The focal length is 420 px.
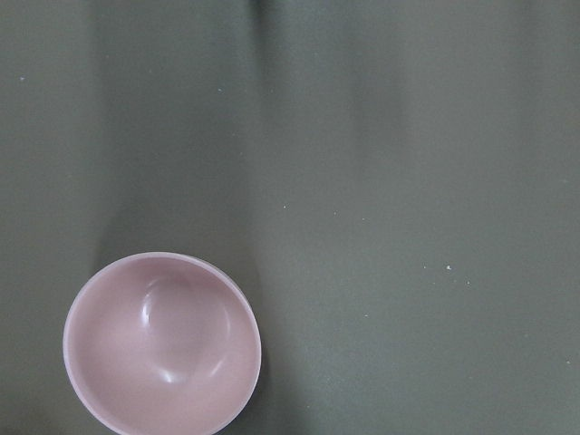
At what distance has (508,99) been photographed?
314mm

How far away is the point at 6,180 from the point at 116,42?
141mm

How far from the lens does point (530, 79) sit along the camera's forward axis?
31.2cm

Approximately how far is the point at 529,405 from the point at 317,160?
260 mm

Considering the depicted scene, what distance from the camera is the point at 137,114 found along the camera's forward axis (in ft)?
1.062

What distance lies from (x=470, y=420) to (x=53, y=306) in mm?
351

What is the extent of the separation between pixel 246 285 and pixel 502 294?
0.202 meters

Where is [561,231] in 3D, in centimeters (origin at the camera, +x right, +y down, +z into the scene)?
(20.8, 1.2, 32.2)

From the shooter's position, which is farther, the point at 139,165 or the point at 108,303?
the point at 139,165

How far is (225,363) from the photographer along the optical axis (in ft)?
1.075

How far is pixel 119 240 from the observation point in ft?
1.096

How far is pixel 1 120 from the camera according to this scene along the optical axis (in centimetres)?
32.8

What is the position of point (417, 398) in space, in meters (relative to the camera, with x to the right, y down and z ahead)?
(0.102, 0.147, 0.338)

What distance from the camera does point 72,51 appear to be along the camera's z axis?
0.321 m

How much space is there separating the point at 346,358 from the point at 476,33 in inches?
10.54

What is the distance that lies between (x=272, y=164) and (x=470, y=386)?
9.36 inches

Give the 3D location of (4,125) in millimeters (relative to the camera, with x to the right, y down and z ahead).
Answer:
(-225, -71, 328)

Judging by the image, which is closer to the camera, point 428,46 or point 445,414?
point 428,46

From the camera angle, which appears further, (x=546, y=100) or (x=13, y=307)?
(x=13, y=307)

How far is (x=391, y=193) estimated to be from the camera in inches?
12.74

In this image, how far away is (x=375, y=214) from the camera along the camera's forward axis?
12.81 inches
